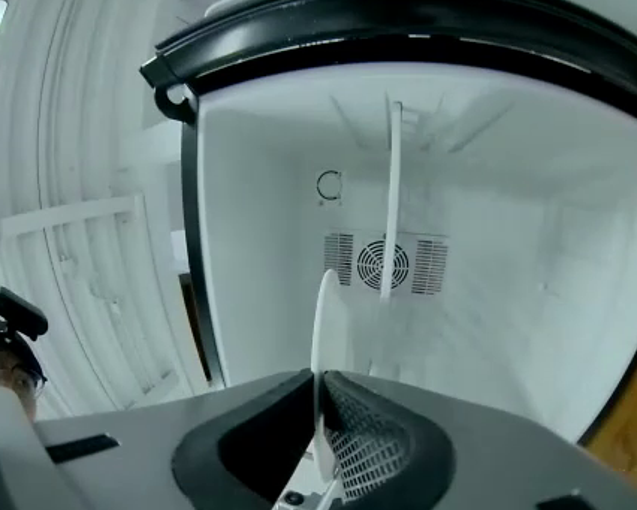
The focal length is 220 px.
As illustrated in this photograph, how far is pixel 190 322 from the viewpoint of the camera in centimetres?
255.3

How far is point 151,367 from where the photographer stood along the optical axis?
2.222 meters

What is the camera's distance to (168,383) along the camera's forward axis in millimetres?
2318

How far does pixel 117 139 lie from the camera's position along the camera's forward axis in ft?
5.518

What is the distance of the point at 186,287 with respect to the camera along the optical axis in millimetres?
2463

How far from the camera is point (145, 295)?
210.0 centimetres

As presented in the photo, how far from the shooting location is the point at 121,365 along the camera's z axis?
1844 millimetres

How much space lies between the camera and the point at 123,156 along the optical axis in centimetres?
177.4

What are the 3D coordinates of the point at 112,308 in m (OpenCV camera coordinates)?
(-2.116, 0.546, 1.788)

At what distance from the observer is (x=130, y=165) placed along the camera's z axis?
1.809 m
